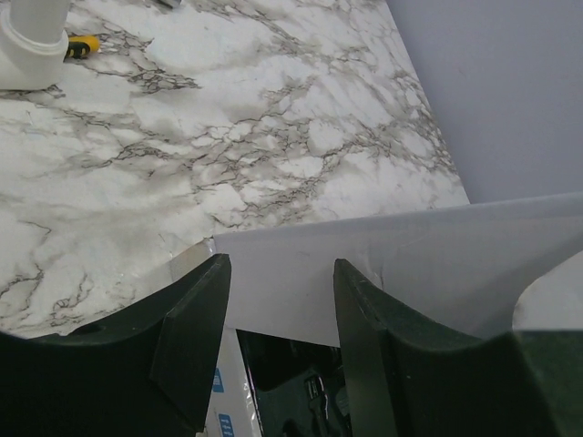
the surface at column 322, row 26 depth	54.6 cm.
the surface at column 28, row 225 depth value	21.6 cm.
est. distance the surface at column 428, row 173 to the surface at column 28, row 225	57.6 cm.
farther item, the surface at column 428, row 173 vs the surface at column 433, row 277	The surface at column 428, row 173.
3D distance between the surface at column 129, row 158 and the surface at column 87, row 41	9.2 cm.
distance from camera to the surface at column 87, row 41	26.5 cm.
